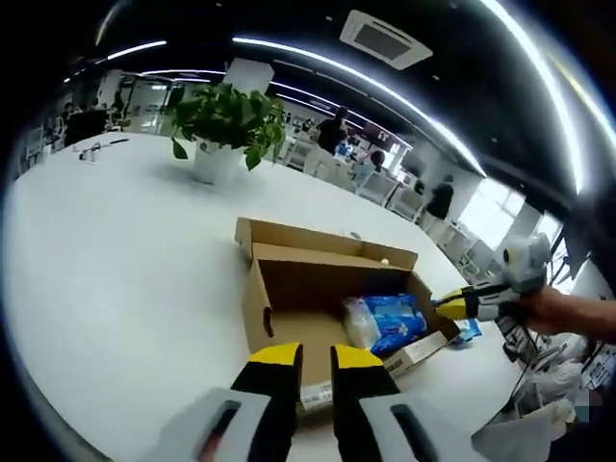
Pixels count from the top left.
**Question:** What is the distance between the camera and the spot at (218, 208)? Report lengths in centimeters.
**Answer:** Around 42.1cm.

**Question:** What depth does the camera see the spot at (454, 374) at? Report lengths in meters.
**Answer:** The spot at (454, 374) sits about 0.280m away.

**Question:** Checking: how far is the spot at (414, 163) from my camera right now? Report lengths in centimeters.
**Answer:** It's roughly 307.4cm from the lens.

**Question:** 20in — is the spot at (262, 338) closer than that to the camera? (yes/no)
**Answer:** Yes

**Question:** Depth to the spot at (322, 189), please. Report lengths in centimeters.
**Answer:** It's roughly 91.6cm from the lens.

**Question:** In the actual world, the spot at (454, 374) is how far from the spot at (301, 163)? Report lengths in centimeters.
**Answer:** I'd say 311.2cm.

